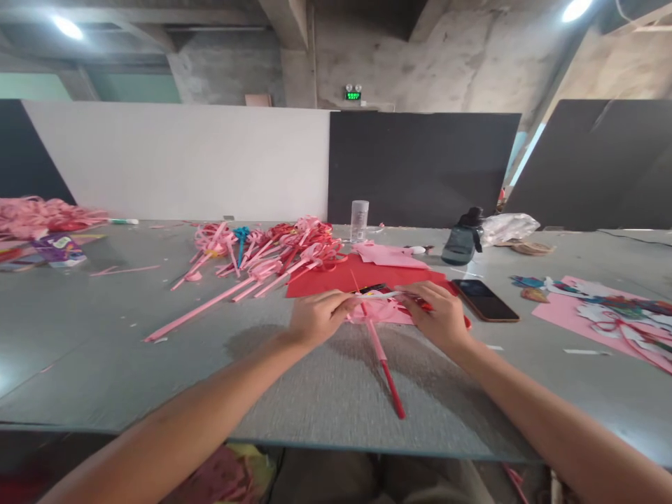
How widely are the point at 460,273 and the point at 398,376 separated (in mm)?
433

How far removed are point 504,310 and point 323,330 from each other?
408 mm

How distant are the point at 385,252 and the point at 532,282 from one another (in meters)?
0.416

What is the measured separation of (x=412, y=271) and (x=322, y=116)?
0.900 m

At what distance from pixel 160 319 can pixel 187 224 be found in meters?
0.785

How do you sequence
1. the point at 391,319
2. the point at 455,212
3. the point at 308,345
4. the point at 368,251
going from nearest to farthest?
the point at 308,345, the point at 391,319, the point at 368,251, the point at 455,212

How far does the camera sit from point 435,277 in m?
0.592

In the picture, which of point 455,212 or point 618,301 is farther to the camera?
point 455,212

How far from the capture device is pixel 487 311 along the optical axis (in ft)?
1.513

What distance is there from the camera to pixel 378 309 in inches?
18.55

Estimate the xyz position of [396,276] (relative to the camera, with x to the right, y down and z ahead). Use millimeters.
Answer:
(167, 89, 593)

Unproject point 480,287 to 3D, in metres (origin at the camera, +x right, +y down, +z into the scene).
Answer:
(0.369, 0.119, 0.547)

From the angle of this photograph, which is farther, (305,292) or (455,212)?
(455,212)

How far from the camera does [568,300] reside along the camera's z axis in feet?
1.673

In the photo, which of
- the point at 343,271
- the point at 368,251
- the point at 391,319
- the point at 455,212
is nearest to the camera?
the point at 391,319

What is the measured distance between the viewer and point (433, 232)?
953mm

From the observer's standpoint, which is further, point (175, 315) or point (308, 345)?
point (175, 315)

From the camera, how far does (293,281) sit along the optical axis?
1.868ft

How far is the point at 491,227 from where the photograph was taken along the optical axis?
789mm

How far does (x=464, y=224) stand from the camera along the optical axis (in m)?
0.611

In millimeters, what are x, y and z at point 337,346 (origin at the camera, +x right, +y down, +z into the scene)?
(4, 217, 382)

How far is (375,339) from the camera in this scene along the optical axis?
36.7 centimetres

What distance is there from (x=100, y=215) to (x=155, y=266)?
2.848 ft
